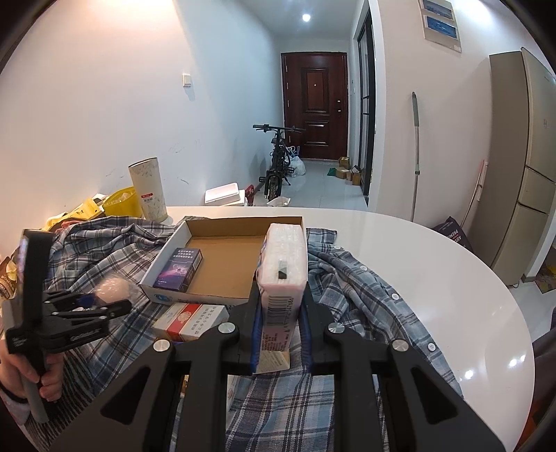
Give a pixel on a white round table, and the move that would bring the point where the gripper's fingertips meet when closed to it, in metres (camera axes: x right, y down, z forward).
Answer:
(433, 264), offset (0.299, 0.024, 0.196)

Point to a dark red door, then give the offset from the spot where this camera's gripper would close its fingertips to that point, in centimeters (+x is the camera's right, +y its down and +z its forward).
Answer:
(314, 104), offset (69.1, -239.0, 326.5)

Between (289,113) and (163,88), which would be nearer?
(163,88)

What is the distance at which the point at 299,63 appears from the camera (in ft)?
9.85

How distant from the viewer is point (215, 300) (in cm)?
24.4

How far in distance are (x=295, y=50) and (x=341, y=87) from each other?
3.654 ft

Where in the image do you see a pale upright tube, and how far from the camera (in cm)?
(147, 189), 45.3 cm

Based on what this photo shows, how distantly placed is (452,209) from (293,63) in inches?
141.24

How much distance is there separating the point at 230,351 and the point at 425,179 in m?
1.61

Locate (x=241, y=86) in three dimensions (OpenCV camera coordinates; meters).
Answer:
(-0.367, -1.492, 1.805)

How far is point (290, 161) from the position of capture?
282.5cm

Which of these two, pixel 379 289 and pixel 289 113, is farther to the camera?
pixel 289 113

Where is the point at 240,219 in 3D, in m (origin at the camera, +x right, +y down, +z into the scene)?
(-0.068, -0.024, 0.394)

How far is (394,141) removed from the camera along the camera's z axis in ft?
3.81

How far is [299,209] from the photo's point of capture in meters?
0.53

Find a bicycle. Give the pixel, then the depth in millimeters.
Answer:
[276, 163], 2400 millimeters

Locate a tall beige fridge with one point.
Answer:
(525, 167)

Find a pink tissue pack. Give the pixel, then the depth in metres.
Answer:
(283, 260), 0.097 metres

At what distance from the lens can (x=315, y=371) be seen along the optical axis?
0.06 meters

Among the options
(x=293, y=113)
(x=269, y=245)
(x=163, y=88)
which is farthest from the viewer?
(x=293, y=113)

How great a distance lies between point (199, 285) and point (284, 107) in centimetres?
404.3

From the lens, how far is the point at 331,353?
65mm

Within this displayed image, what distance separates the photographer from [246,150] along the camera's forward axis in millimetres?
2200
